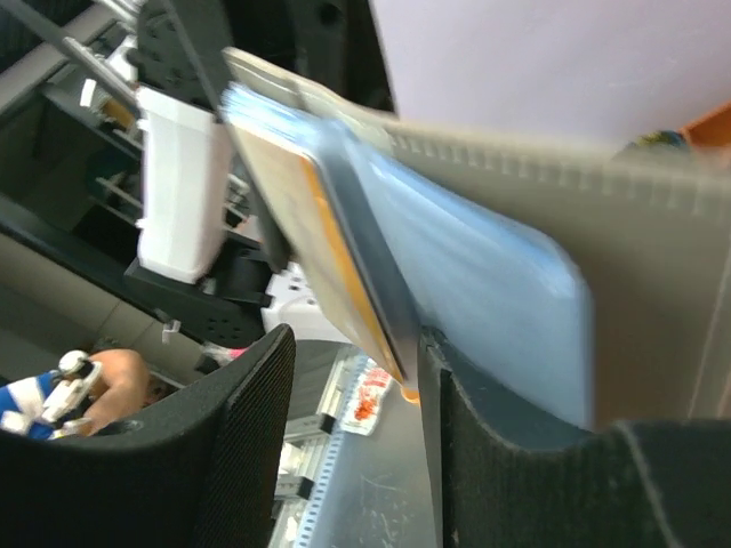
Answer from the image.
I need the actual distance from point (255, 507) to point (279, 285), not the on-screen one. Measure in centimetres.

37.1 centimetres.

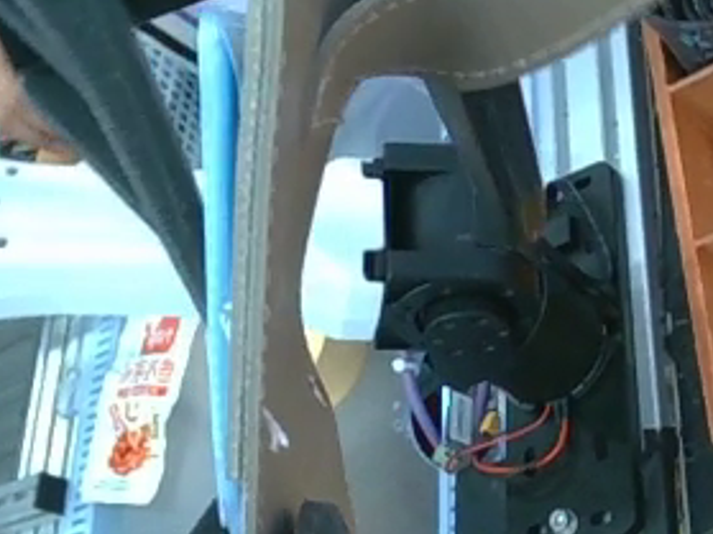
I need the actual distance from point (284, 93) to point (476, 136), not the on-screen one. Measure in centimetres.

3.7 centimetres.

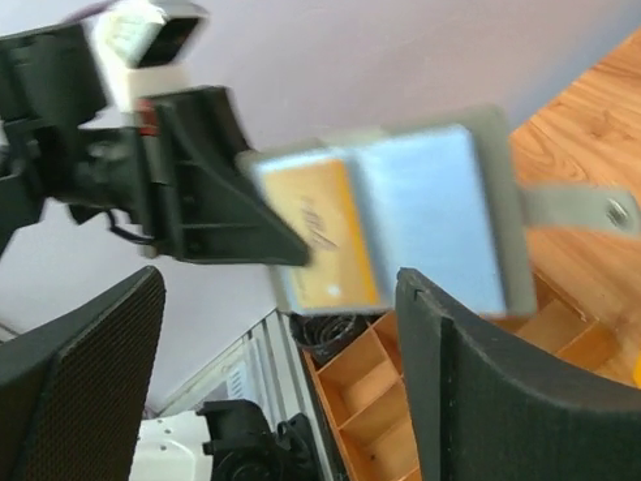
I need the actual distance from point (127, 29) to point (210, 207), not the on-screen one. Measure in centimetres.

11.2 centimetres.

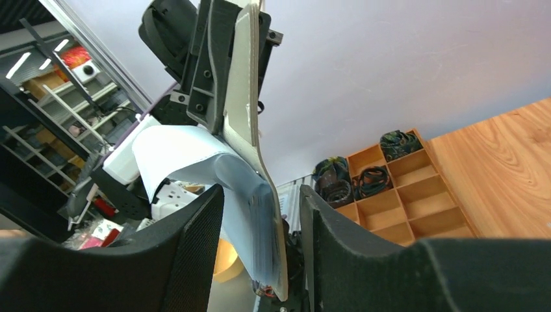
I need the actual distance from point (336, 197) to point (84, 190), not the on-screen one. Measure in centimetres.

54.5 centimetres.

